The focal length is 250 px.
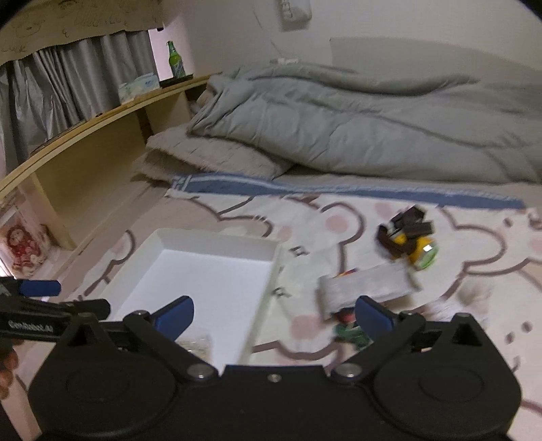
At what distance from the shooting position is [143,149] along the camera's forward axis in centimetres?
100.2

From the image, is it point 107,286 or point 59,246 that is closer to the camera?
point 107,286

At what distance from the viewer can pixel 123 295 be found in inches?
15.51

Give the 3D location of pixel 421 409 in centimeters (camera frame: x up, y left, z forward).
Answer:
(-3.6, -3.1, 3.7)

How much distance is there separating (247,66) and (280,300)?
874 millimetres

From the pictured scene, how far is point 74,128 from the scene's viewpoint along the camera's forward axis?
47.7 cm

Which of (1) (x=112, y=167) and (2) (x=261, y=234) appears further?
(1) (x=112, y=167)

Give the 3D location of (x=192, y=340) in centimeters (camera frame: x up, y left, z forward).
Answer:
(-14.8, 12.0, 32.8)

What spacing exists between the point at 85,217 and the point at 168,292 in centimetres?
55.7

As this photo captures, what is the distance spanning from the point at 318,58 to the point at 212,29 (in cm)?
56.6

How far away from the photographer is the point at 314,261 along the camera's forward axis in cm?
42.9

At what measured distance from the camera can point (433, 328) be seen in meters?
0.075

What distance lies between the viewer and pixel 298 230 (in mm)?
490

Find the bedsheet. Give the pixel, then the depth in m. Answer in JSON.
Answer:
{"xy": [474, 258], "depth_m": 0.344}

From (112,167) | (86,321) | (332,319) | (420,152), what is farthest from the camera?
(112,167)

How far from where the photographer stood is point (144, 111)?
3.136 ft

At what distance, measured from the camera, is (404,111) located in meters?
0.600

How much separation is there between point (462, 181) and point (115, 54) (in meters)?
1.413
